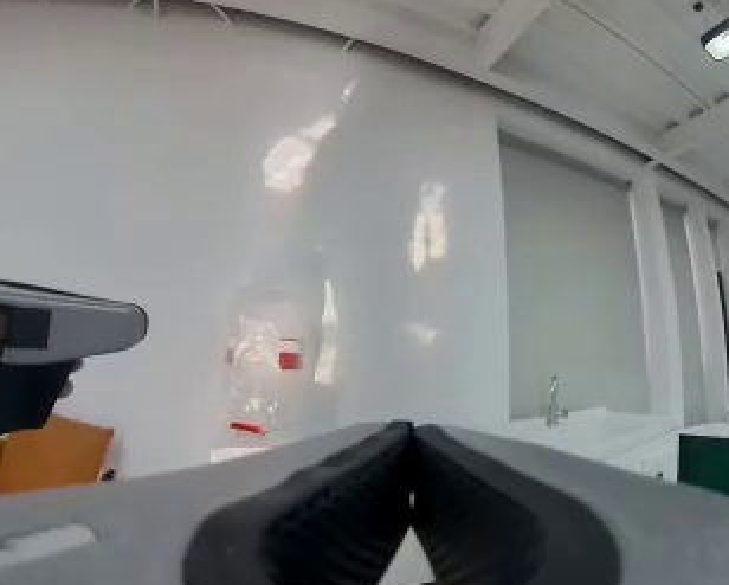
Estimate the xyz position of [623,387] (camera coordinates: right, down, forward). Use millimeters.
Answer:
(1835, 731, 2175)

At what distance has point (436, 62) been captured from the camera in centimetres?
176.9

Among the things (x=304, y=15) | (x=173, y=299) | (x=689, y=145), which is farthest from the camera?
(x=689, y=145)

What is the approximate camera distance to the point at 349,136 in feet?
5.415

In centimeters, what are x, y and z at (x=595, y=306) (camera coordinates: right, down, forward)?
(159.3, 12.9, 219.5)

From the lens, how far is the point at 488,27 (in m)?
1.602

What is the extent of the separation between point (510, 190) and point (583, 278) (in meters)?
0.818

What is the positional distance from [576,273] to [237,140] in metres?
2.202

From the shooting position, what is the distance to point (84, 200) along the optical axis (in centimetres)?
126.6

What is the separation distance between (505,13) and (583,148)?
4.119 ft

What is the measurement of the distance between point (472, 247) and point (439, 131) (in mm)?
678

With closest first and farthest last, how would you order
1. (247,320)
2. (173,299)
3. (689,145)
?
(247,320) → (173,299) → (689,145)

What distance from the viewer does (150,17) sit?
1.435m

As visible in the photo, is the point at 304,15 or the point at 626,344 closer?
the point at 304,15

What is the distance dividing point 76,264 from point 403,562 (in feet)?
5.918

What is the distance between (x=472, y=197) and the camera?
180.2 cm

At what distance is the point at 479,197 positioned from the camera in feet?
5.961

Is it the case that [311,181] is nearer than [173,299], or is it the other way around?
[173,299]

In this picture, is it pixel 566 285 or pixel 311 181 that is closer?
pixel 311 181

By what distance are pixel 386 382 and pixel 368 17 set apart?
186.5 centimetres

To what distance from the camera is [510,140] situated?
2.190 metres

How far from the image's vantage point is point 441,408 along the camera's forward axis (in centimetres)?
156.3

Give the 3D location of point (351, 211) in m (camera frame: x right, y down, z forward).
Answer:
(-0.062, -0.362, 1.594)
